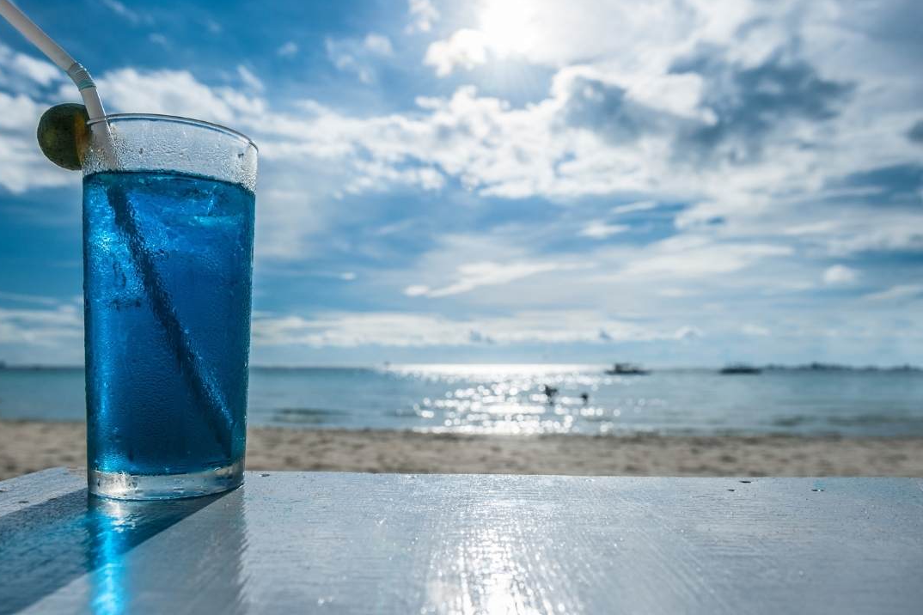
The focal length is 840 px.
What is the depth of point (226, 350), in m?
0.318
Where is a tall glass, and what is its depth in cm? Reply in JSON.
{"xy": [167, 306], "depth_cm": 30.7}
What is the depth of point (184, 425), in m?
0.299
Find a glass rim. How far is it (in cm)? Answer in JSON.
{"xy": [177, 122], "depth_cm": 31.5}
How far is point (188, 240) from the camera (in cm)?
31.6
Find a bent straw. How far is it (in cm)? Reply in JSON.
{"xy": [118, 204], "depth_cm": 31.4}
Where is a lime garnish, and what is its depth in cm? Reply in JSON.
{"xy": [64, 135], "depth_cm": 32.9}
